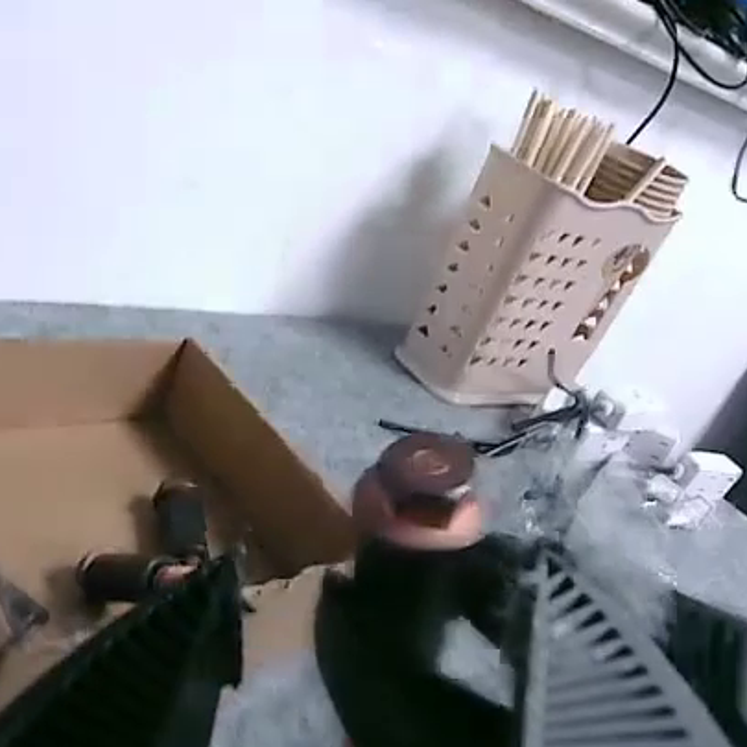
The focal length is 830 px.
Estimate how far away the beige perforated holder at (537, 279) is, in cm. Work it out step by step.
Actual size ~ 15.3 cm
Edges: (481, 403), (579, 196)
Size in the image = sqrt((579 - 481)**2 + (403 - 196)**2) = 229 px
Depth = focal length * actual size / size in the image = 830 * 15.3 / 229 = 55.5 cm
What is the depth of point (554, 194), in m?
0.525
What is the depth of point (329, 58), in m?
0.519
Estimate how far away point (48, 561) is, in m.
0.323
